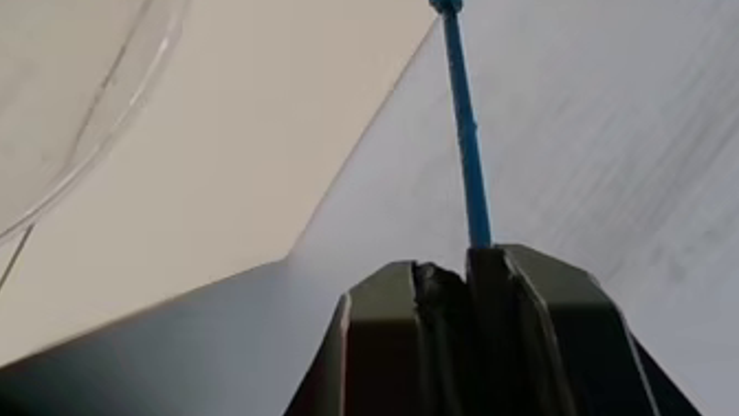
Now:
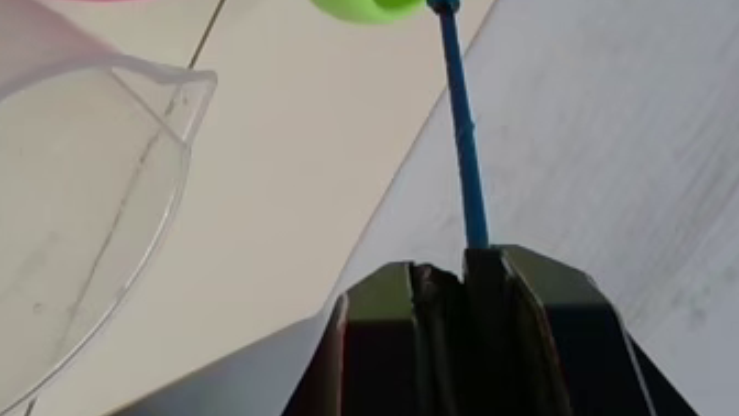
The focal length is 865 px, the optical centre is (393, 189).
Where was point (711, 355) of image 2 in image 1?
[687, 317]
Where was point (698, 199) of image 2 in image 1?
[683, 156]
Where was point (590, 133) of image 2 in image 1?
[576, 84]
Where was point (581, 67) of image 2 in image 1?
[571, 15]
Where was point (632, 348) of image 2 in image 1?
on the gripper
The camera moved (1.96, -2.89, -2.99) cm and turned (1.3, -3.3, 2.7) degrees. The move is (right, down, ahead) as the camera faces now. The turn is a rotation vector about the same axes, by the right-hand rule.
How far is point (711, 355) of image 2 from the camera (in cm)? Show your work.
Same point in image 1: (687, 317)
Lens distortion: small
With the camera's turn undone = (687, 317) rotated by (-1.3, 3.3, -2.7) degrees = (751, 325)
Disparity in x = 751 − 711 = 40 px
Pixels from centre = 751 − 393 = 358 px
Depth = (focal length × move right − pixels from centre × move ahead) / disparity = (865 × 1.96 − 358 × (-2.99)) / 40 = (1695.4 − (-1070.42)) / 40 = 2765.82 / 40 = 69.1 cm
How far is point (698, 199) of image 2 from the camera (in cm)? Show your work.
Same point in image 1: (683, 156)
Lens distortion: small
With the camera's turn undone = (683, 156) rotated by (-1.3, 3.3, -2.7) degrees = (738, 160)
Disparity in x = 738 − 698 = 40 px
Pixels from centre = 738 − 393 = 345 px
Depth = (focal length × move right − pixels from centre × move ahead) / disparity = (865 × 1.96 − 345 × (-2.99)) / 40 = (1695.4 − (-1031.55)) / 40 = 2726.95 / 40 = 68.2 cm
